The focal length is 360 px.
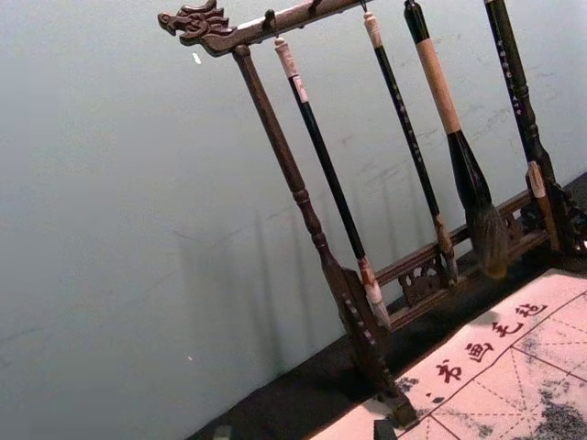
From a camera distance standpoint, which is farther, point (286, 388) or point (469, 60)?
point (469, 60)

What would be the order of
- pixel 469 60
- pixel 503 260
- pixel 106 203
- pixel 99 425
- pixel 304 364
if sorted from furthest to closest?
1. pixel 469 60
2. pixel 99 425
3. pixel 106 203
4. pixel 304 364
5. pixel 503 260

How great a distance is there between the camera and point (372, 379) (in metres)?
0.25

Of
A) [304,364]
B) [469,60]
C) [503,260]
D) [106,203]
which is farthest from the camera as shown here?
[469,60]

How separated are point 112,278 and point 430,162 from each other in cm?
38.0

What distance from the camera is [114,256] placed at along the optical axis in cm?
35.7

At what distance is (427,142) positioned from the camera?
43.8 centimetres

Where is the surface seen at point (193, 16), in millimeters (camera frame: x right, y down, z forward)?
(-63, -125, 225)

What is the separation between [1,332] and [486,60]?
611mm

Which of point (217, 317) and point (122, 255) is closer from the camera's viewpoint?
point (122, 255)

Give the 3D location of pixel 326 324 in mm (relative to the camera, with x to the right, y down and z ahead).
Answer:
(37, 129, 426)

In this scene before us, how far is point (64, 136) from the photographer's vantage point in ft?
1.07

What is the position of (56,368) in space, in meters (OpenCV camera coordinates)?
(-0.240, 0.155, 0.359)

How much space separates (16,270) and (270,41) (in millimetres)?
328

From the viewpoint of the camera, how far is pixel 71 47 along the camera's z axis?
12.62 inches

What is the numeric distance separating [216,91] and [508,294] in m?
0.32

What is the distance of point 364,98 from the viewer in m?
0.41

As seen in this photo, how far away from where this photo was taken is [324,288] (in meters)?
0.42

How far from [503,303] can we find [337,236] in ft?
0.61

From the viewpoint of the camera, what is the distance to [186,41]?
225mm

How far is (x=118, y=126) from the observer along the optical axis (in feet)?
1.11

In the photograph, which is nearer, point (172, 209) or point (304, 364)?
point (304, 364)

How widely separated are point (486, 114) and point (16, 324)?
0.58 meters
